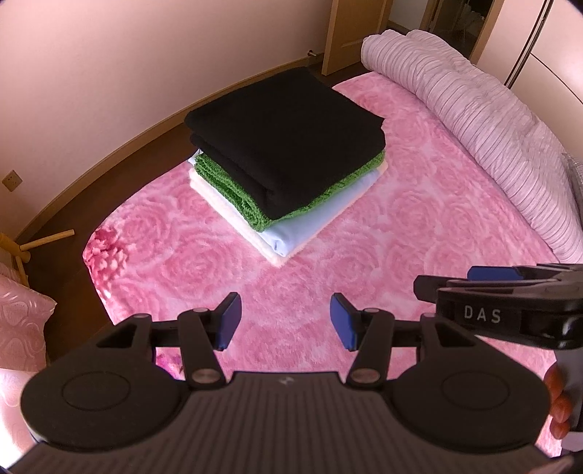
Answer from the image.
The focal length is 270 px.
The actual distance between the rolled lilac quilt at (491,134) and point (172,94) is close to 145.5 cm.
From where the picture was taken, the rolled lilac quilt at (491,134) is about 52.7 cm away.
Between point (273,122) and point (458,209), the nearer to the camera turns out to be point (273,122).
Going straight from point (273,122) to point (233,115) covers 6.1 cm.
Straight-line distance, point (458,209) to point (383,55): 53.6 cm.
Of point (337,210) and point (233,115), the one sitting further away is point (337,210).
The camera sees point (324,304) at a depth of 41.3 cm.
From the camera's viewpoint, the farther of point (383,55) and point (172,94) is point (172,94).
